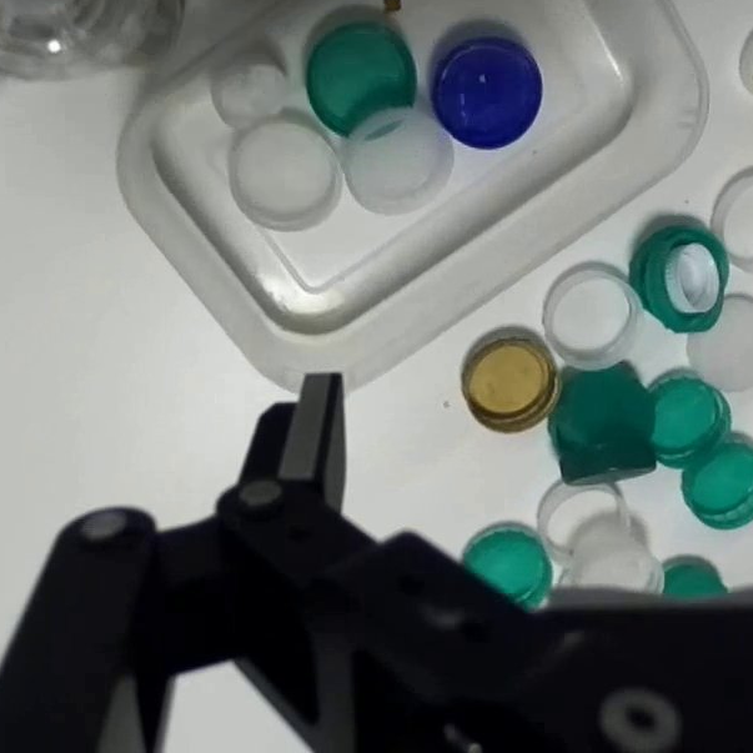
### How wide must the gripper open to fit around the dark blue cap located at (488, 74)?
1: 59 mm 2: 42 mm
2

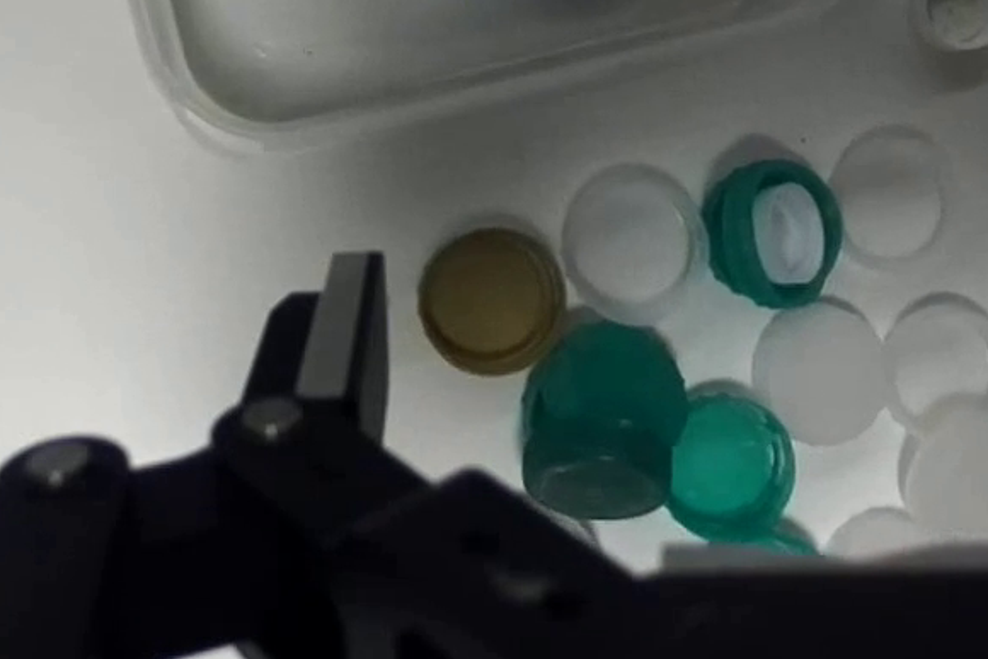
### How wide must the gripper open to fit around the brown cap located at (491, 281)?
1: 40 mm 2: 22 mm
1

